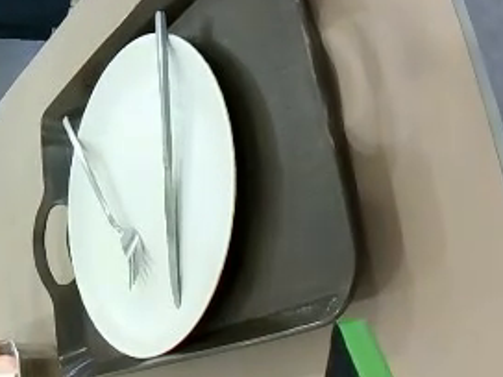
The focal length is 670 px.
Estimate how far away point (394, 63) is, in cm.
35.3
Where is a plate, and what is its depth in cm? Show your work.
Position in the image: (154, 200)
Edge pixels: (152, 36), (152, 355)
Size in pixels = 355 − 36 = 319 px
Actual size ≈ 25.2 cm
Depth = focal length × actual size ÷ size in pixels = 670 × 25.2 ÷ 319 = 52.9 cm
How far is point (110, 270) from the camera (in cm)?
57.5
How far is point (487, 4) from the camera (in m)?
1.144
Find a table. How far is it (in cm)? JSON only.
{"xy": [431, 41], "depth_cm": 33.3}
